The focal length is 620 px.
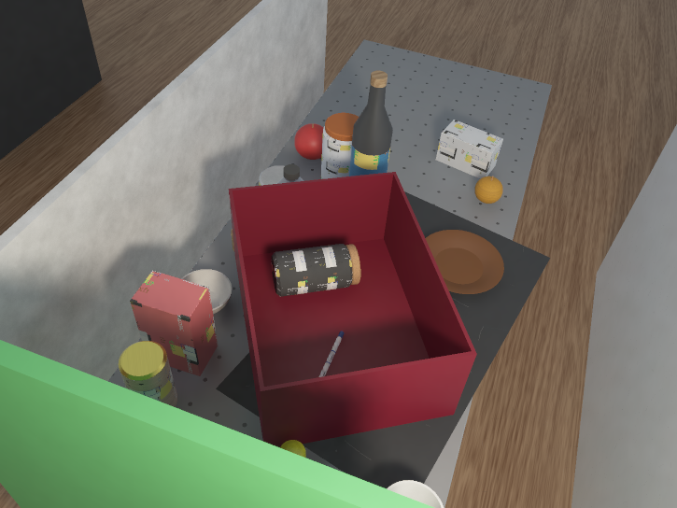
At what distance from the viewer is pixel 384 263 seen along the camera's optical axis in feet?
3.887

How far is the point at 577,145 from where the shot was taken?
2.587 m

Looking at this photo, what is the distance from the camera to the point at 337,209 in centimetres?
114.4

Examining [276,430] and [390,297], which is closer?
[276,430]

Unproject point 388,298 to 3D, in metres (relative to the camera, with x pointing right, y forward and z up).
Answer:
(0.092, 1.127, -0.081)

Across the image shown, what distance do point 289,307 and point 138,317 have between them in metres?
0.271

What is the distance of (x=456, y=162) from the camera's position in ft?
4.569

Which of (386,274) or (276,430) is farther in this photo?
(386,274)

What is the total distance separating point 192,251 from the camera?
142.4 centimetres

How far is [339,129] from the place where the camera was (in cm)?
123.5

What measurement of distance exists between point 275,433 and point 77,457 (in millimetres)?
320

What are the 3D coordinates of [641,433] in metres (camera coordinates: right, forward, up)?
(0.596, 1.205, -0.354)

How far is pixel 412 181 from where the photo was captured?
1363mm

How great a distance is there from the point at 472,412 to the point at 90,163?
47.03 inches

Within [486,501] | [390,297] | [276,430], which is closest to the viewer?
[276,430]

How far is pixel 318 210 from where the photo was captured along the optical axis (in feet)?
3.724

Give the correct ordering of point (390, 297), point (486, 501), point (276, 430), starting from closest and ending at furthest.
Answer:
point (276, 430) → point (390, 297) → point (486, 501)

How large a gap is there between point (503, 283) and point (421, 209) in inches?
9.57

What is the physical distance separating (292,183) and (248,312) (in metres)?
0.289

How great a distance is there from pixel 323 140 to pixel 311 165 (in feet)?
0.411

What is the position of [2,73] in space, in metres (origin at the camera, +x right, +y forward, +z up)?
(-1.188, 2.195, 0.639)

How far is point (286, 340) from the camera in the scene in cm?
105.2
